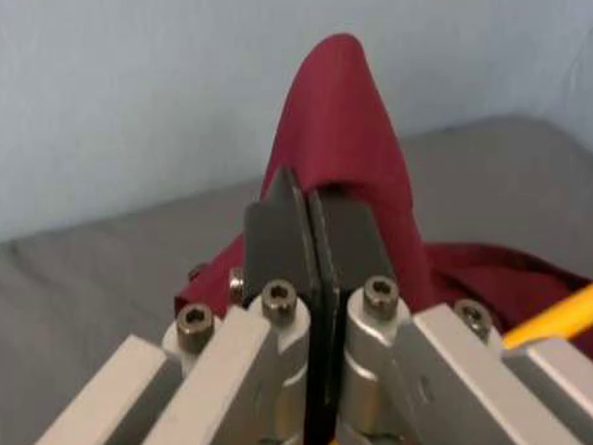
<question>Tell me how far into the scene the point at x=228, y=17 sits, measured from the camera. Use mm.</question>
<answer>456</answer>
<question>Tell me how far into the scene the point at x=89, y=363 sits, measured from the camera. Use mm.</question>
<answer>420</answer>
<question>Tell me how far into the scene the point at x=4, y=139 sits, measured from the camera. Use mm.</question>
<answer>448</answer>
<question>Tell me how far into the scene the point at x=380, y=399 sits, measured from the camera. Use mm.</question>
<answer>97</answer>
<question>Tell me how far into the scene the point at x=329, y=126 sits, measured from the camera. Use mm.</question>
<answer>138</answer>
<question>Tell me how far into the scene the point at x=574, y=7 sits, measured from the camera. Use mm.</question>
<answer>606</answer>
